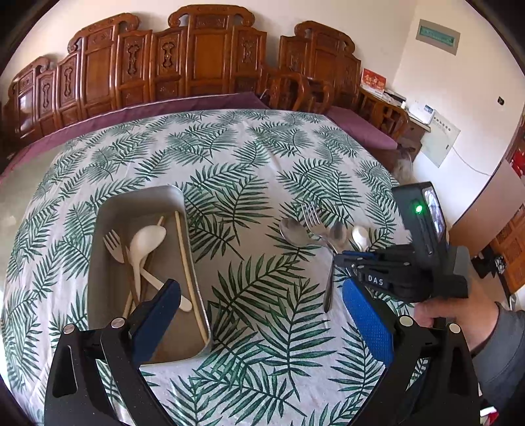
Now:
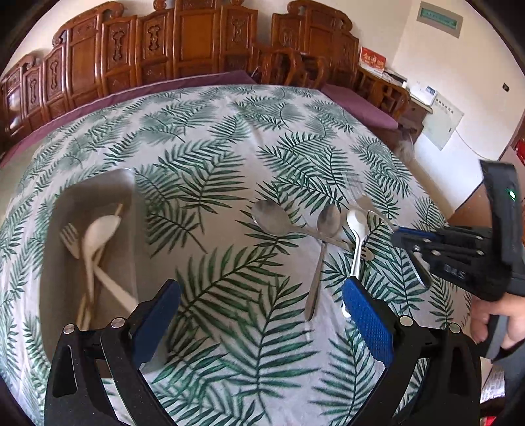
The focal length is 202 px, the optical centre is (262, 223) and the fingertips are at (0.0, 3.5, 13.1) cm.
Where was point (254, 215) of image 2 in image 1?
[281, 230]
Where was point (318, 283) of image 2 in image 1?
[331, 284]
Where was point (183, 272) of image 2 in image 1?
[224, 275]
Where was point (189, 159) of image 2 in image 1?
[219, 180]
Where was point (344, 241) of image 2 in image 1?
[350, 251]
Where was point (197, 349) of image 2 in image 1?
[238, 337]
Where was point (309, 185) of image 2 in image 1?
[321, 206]
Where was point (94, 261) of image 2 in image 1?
[140, 266]
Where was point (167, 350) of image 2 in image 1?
[212, 340]
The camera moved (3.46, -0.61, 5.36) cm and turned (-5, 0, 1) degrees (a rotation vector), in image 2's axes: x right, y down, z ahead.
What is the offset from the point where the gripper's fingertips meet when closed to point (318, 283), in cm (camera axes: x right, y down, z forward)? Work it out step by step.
Match in image 1: (331, 284)
Lens distortion: too large to triangulate
Depth ≈ 20.1 cm
Right of the camera ≈ 6.0 cm
Down from the camera ≈ 6.4 cm
From the fingertips = (right, down, depth) − fingertips = (6.0, 6.4, 20.1) − (0.0, 3.5, 13.1) = (6.0, 2.9, 7.0) cm
Is that point where the fingertips would close? no
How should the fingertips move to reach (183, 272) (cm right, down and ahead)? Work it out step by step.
Match in image 1: (224, 275)
Lens distortion: too large to triangulate
Depth ≈ 18.6 cm
Right of the camera ≈ -7.9 cm
Down from the camera ≈ 4.9 cm
From the fingertips = (right, down, depth) − fingertips = (-7.9, 4.9, 18.6) − (0.0, 3.5, 13.1) = (-7.9, 1.4, 5.5) cm
Is that point where the fingertips would close? no
